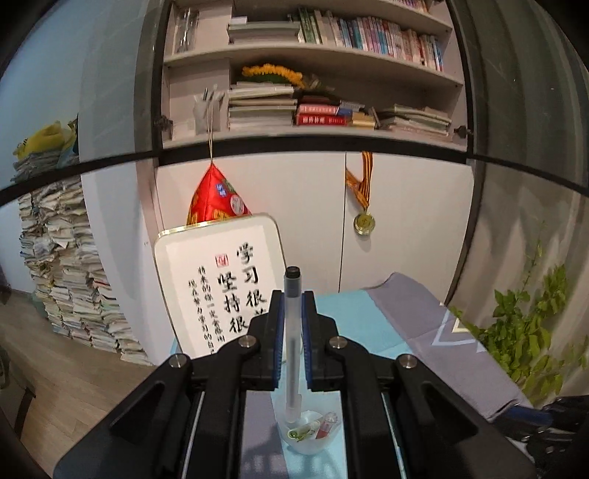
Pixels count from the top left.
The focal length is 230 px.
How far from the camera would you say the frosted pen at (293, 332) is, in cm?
11.7cm
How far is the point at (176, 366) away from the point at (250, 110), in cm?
62.9cm
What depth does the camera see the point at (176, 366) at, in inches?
2.4in
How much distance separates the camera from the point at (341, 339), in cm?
8.1cm
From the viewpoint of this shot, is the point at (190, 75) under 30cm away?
No
